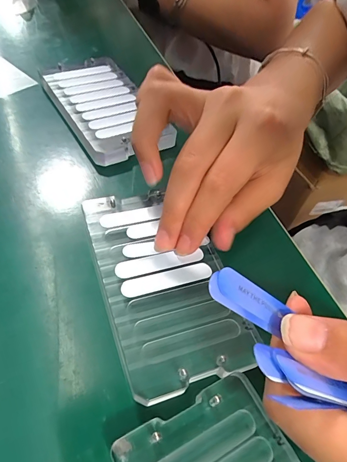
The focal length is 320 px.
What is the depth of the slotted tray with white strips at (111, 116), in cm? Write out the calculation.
Edges: (60, 64), (126, 161)
True size: about 9.5 cm
Size in the image = sqrt((126 - 60)^2 + (161 - 64)^2) = 117 px
Depth = focal length * true size / size in the image = 320 * 9.5 / 117 = 26.0 cm
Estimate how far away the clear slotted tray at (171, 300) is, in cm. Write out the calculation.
Edges: (107, 196), (178, 396)
True size: about 12.0 cm
Size in the image = sqrt((178 - 107)^2 + (396 - 196)^2) = 212 px
Depth = focal length * true size / size in the image = 320 * 12.0 / 212 = 18.1 cm
